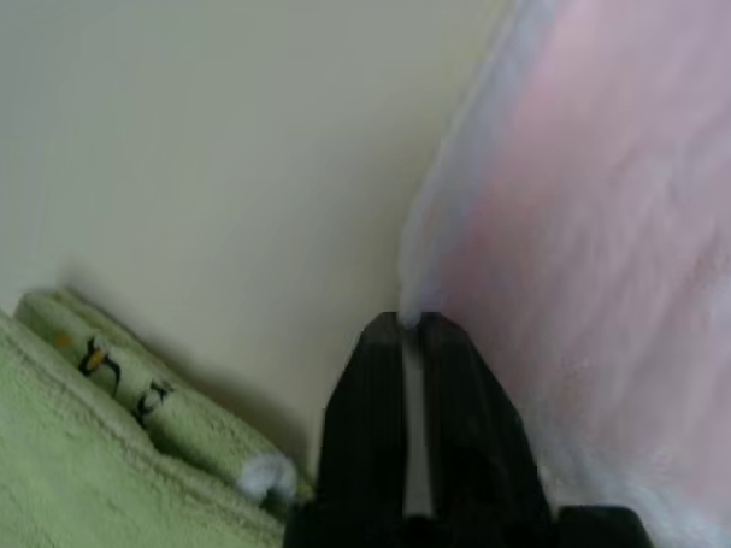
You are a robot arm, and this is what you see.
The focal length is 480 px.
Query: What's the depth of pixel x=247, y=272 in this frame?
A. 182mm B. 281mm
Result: A.
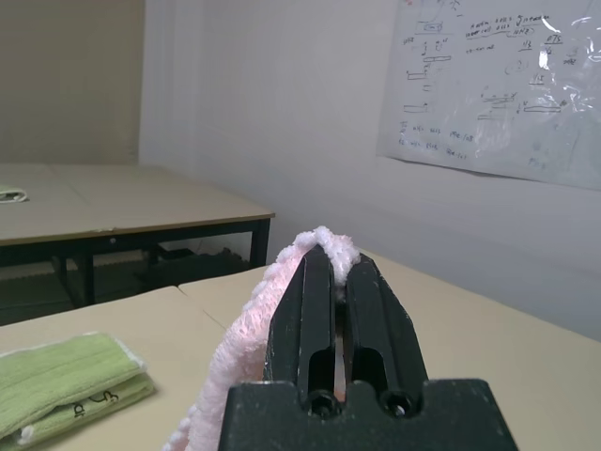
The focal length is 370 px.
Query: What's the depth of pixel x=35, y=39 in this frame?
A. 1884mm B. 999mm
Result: A.
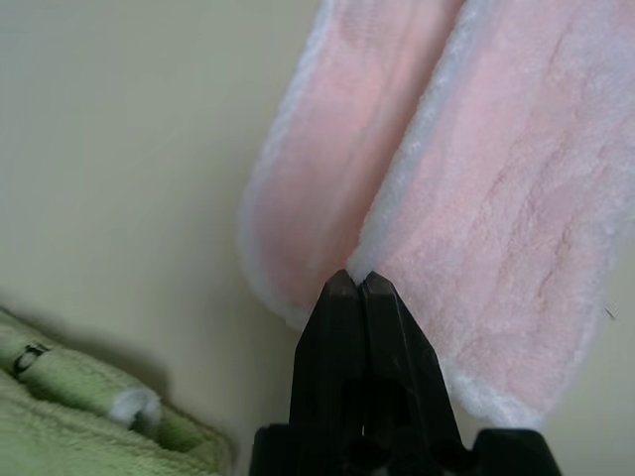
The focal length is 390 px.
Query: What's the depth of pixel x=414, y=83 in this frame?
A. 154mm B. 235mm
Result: A.
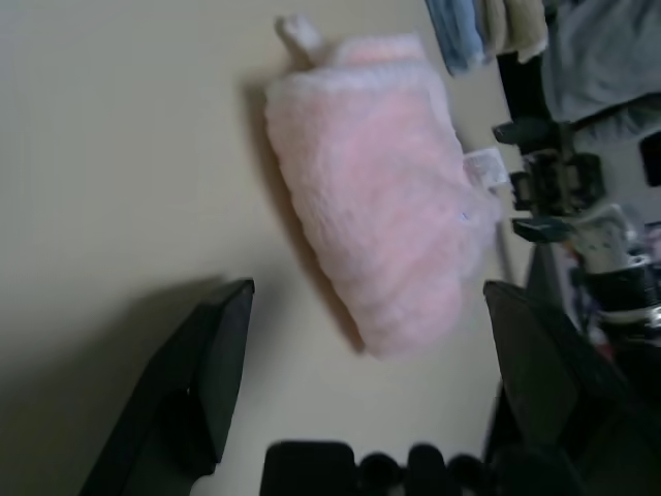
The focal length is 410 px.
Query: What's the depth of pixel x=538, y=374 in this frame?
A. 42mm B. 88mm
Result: B.
